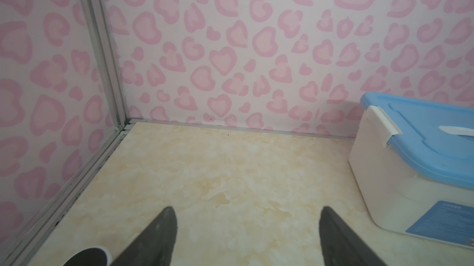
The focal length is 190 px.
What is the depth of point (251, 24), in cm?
48.3
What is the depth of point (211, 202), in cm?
38.5
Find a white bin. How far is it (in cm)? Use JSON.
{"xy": [452, 196], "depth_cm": 29.0}
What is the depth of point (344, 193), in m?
0.438
